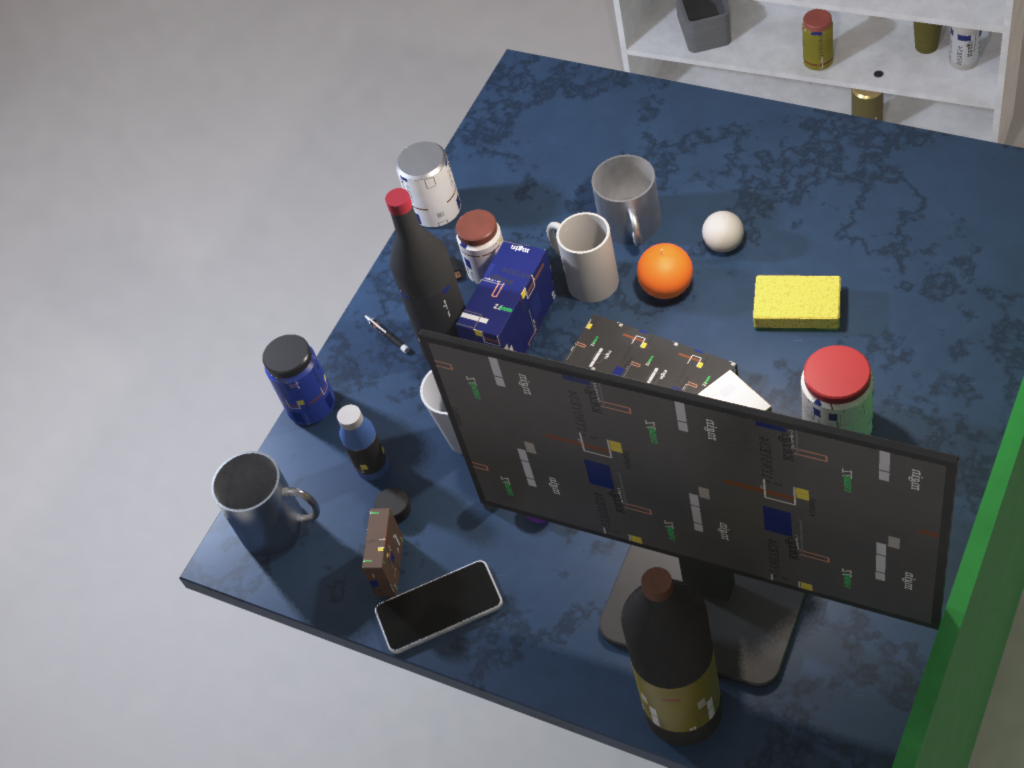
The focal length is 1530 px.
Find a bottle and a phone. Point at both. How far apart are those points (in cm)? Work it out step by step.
Bottle: pixel (422, 271), depth ≈ 192.8 cm
Phone: pixel (438, 606), depth ≈ 186.2 cm
Difference in the image plane ≈ 41.3 cm
Depth difference = 192.8 − 186.2 = 6.6 cm
Straight-line distance = √(difference in the image plane² + depth difference²) = √(41.3² + 6.6²) = 41.8 cm
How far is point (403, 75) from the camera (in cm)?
370.0
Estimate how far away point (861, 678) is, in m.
1.723
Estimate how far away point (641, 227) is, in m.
2.127
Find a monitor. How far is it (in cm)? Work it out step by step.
Pixel: (705, 495)
Edges: (473, 481), (943, 592)
Apparent size = √((943 − 473)² + (592 − 481)²) = 483 px
Physical size ≈ 53.9 cm
Distance from the camera = focal length × physical size / apparent size = 1530 × 53.9 / 483 = 170.7 cm
